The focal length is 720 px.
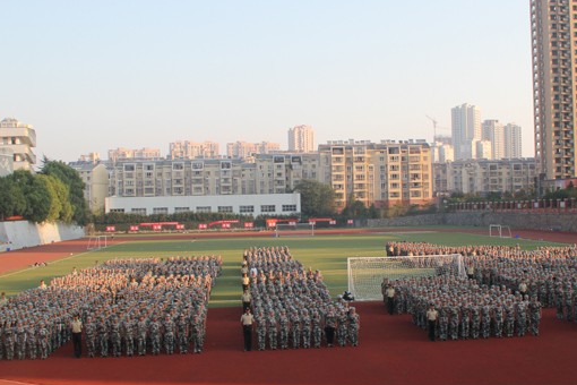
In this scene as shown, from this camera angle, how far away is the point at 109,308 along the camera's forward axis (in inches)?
719

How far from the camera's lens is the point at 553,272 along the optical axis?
23.2 meters

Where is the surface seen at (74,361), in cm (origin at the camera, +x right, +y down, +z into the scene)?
(-463, 368, 1600)

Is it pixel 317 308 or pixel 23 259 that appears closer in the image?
pixel 317 308

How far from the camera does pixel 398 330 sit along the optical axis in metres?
18.4

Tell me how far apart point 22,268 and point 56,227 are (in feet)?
113

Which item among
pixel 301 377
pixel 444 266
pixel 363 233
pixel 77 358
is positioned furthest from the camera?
pixel 363 233

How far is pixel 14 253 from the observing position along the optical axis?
55.4m

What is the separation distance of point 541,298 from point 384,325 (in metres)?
5.56

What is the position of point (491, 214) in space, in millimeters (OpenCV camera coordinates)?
(22447, 2436, 77886)

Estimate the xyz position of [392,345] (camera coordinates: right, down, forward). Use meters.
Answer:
(2.38, 3.53, 16.35)

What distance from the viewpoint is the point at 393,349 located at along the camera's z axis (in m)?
16.0

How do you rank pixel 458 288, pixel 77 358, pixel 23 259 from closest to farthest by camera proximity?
pixel 77 358, pixel 458 288, pixel 23 259

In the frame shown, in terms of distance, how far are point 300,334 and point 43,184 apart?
53771 mm

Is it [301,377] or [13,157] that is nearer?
[301,377]

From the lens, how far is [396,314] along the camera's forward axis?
21.0 meters

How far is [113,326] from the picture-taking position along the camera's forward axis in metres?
16.4

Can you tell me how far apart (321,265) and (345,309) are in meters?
20.0

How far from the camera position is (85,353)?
16.8 metres

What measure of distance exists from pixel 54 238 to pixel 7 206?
39.8ft

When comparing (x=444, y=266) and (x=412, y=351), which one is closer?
(x=412, y=351)

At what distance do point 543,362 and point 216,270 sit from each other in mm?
20162

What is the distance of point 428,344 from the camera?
16.4 metres
